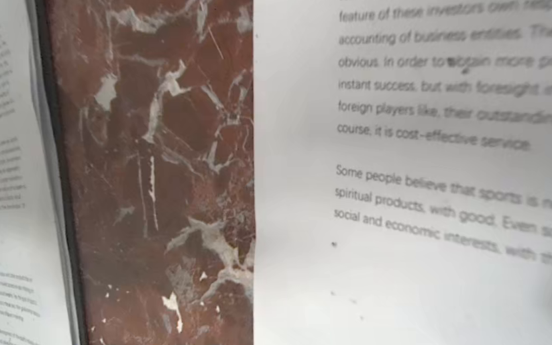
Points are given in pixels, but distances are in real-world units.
**Question:** need distance the spot at (436,343) to the spot at (286,24)
A rough figure will do.
**Answer:** Approx. 10 cm.

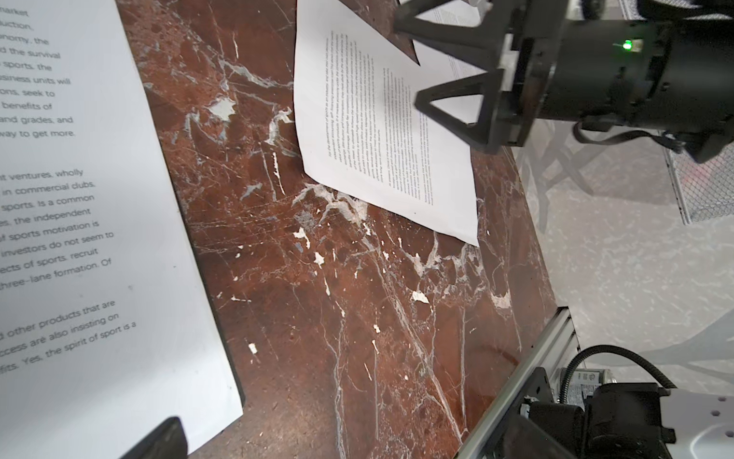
**Question:** need distance the spot at (280,448) to the spot at (144,276)
A rough figure will do.
**Answer:** Approx. 13 cm.

